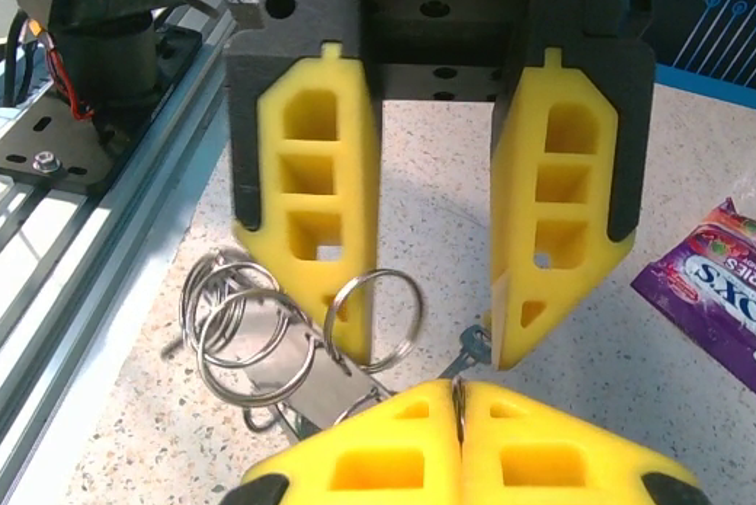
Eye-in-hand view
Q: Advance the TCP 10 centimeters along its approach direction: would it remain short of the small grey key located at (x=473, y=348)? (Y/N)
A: Y
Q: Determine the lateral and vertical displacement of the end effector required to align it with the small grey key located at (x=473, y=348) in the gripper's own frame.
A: 0.9 centimeters to the right and 16.5 centimeters down
